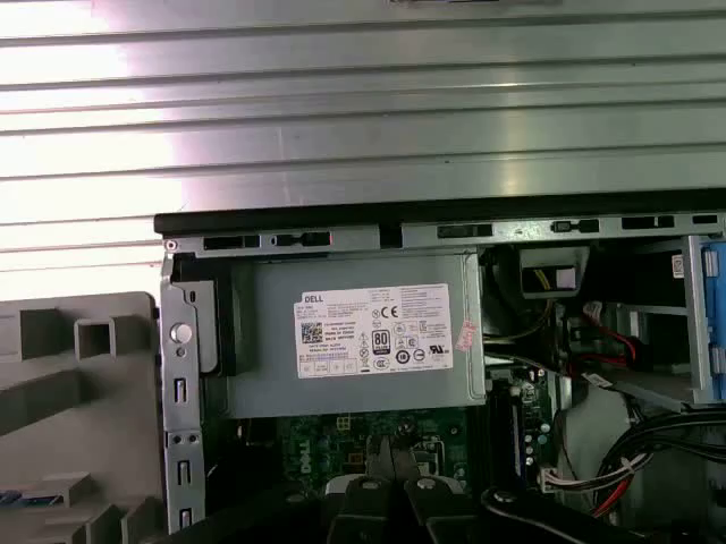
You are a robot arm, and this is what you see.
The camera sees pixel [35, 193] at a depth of thirty-eight centimetres.
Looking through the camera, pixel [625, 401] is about thirty-four centimetres away.
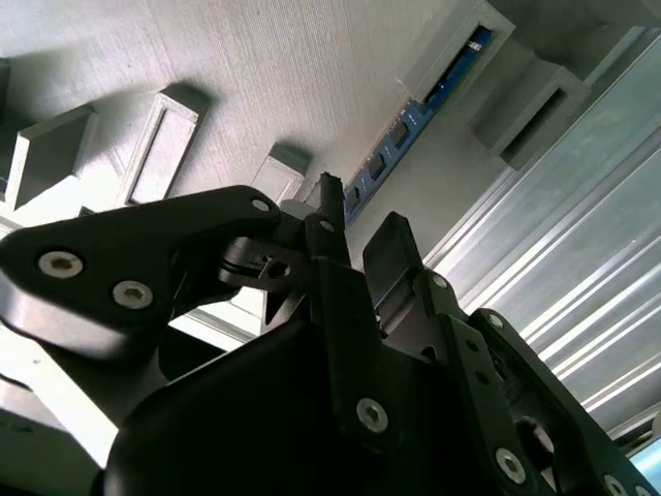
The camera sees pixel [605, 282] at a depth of twenty-two centimetres.
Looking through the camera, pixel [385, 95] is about sixteen centimetres away.
